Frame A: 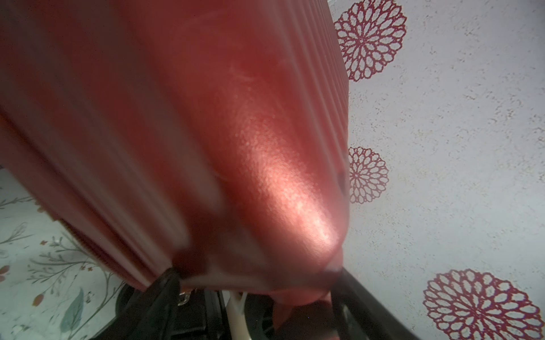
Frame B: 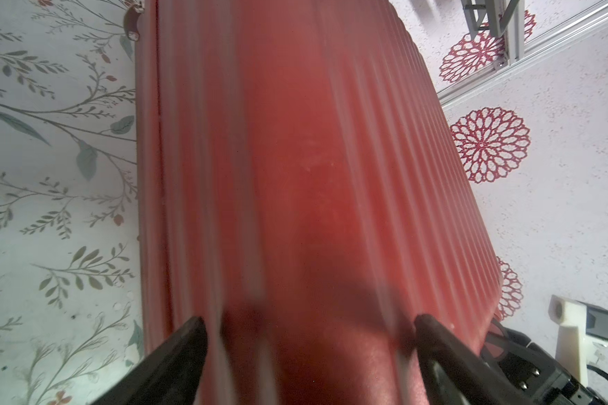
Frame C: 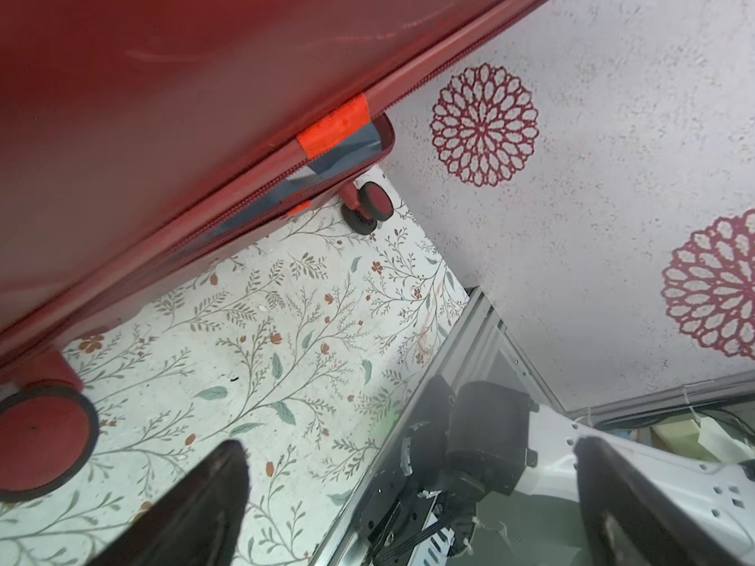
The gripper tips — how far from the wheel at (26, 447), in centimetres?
26.8 cm

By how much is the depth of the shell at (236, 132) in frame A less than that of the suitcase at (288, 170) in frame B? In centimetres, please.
2.8 cm

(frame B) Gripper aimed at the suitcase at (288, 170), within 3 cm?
No

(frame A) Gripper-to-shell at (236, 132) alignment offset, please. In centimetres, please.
Left 0.7 cm / up 7.1 cm

